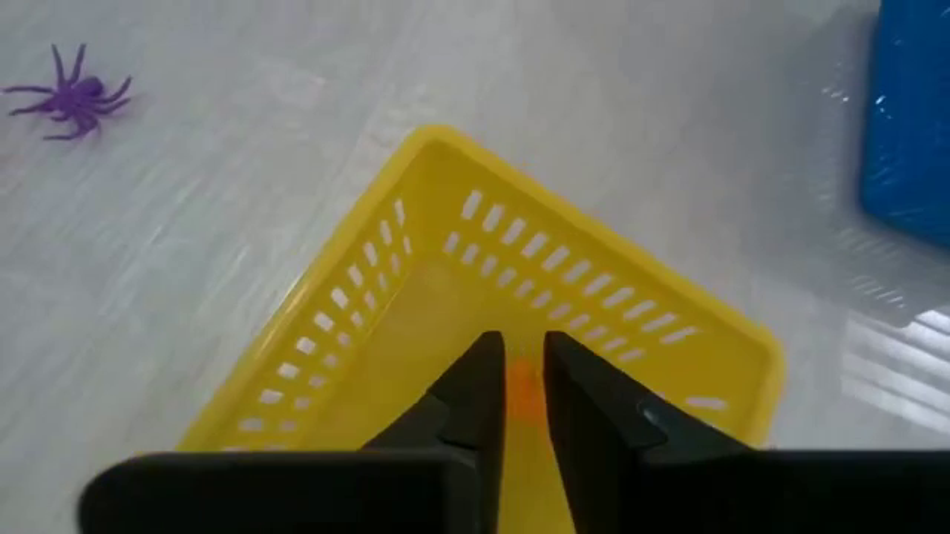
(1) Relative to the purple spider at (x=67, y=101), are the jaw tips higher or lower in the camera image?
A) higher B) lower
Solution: B
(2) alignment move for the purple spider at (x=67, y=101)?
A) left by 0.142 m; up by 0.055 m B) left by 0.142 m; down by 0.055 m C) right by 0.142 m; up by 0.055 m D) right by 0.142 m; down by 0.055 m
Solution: A
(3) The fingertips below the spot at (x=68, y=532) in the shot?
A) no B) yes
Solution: A
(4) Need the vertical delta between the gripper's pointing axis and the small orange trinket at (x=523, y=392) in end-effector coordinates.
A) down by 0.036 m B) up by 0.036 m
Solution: A
